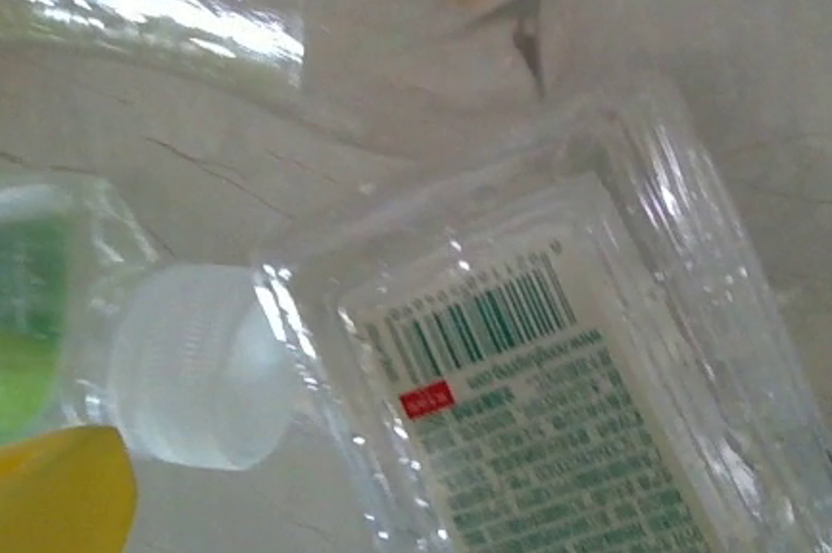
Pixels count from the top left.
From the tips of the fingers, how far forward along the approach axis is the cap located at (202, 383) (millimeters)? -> Counting only the direction the gripper points, the cap located at (202, 383) is ahead of the jaw tips by 20 mm.
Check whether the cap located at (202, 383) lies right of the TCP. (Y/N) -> N
